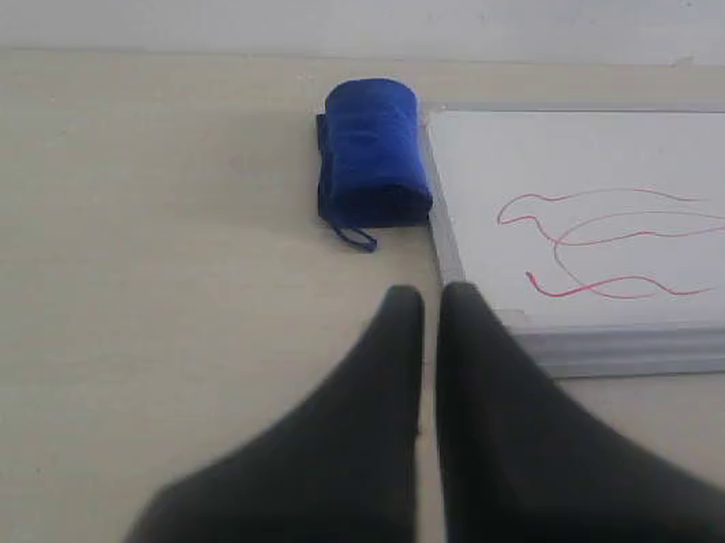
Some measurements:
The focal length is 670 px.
If you stretched a string from the whiteboard located at (x=656, y=161) straight to the blue cloth located at (x=372, y=152), how long would it be? Report lengths in inches.
Answer:
9.3 inches
Am I right that the blue cloth is wider than 2 inches? Reply YES or NO.
Answer:
YES
ok so the blue cloth and the whiteboard, which one is further away from the camera in this shot
Answer:
the whiteboard
